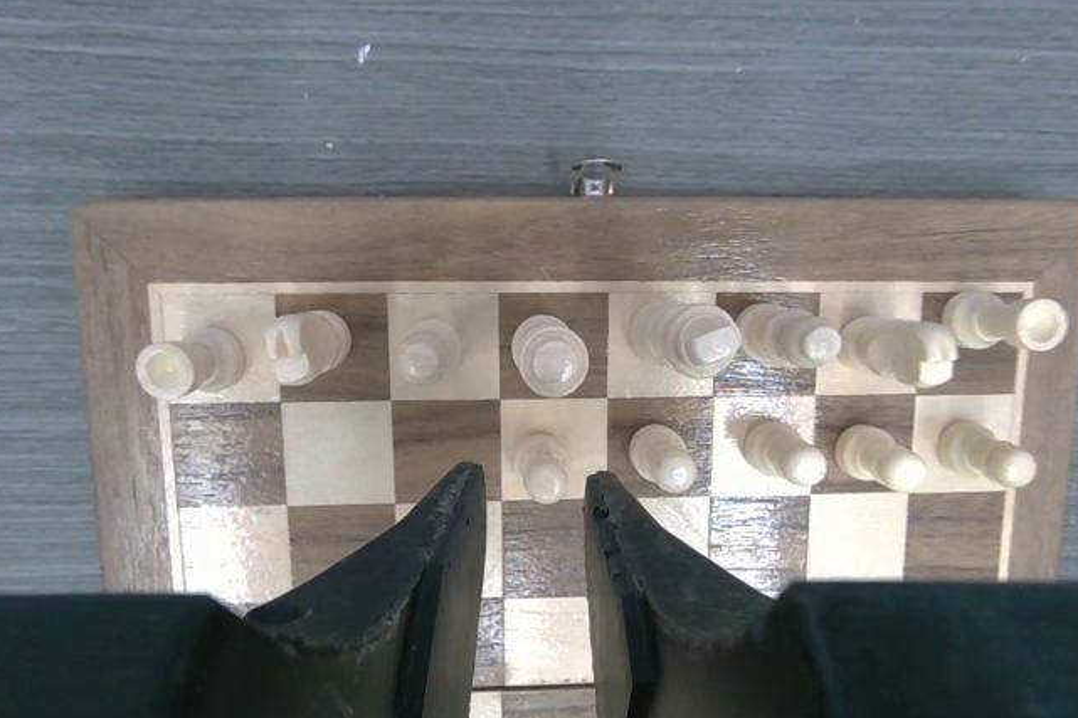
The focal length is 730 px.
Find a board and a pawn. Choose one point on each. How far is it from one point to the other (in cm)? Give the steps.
Board: pixel (253, 476), depth ≈ 20.5 cm
Pawn: pixel (871, 456), depth ≈ 19.9 cm
Gap across the image ≈ 17.3 cm
Depth gap = 20.5 - 19.9 = 0.6 cm
Straight-line distance = √(gap across the image² + depth gap²) = √(17.3² + 0.6²) = 17.3 cm
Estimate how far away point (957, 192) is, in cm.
23.1
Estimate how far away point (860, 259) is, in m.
0.21
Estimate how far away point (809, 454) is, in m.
0.19
